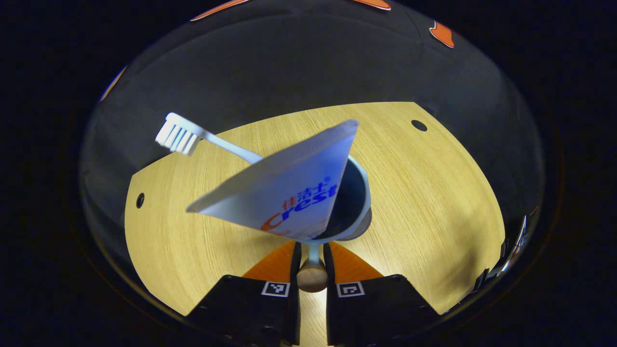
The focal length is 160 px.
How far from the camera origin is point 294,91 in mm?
305

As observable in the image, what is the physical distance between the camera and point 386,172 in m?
0.303

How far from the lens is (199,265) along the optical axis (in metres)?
0.202

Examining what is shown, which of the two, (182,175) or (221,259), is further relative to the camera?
(182,175)

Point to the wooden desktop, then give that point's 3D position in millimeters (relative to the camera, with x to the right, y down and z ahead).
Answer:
[423, 193], at (256, 41, 269)

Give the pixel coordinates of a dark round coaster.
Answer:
[363, 230]

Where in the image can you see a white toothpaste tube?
(285, 190)

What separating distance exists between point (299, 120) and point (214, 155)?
252mm

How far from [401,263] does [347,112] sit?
0.455 metres

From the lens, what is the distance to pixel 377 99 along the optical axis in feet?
1.202

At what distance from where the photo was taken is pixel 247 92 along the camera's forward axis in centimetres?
27.7

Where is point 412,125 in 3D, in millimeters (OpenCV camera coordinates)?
(347, -192, 398)

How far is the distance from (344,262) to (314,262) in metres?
0.023

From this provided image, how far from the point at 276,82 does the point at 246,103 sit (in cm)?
9.2

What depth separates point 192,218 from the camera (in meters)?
0.257

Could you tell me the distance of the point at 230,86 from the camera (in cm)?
24.7

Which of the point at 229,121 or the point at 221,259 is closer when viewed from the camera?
the point at 221,259

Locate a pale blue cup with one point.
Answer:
(359, 193)

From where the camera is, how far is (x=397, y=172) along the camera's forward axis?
30.3 centimetres

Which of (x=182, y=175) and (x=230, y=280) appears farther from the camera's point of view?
(x=182, y=175)

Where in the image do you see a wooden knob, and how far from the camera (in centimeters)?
(312, 280), 8.0 centimeters

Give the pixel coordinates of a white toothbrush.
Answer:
(193,137)

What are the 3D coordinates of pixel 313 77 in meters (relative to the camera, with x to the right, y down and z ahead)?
(0.012, -0.248, 0.273)
